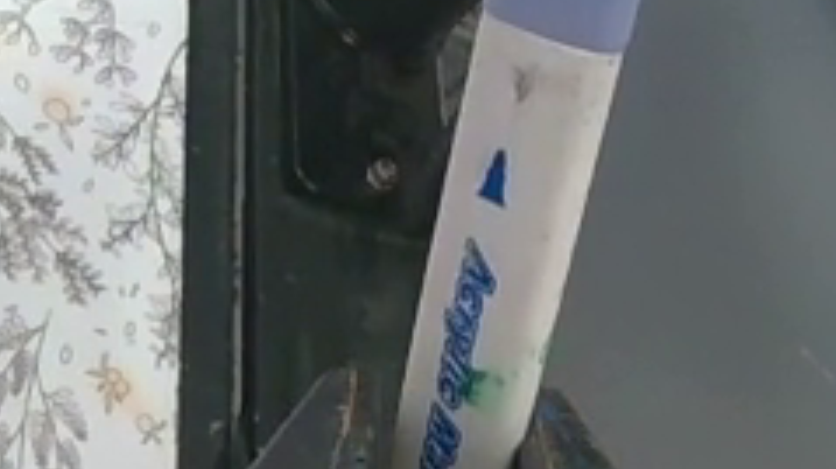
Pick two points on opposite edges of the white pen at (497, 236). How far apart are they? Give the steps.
Real size ≈ 1.2 cm
Edges: (435, 221), (571, 254)
Size in pixels = √((571 - 435)² + (254 - 221)²) = 140 px
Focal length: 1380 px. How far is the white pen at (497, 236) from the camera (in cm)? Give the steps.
Distance = focal length · real size / size in pixels = 1380 · 1.2 / 140 = 11.8 cm
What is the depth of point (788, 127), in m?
0.733
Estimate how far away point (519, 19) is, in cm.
10.6
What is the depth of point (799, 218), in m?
0.691
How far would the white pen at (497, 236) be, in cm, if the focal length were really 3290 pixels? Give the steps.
Distance = focal length · real size / size in pixels = 3290 · 1.2 / 140 = 28.2 cm
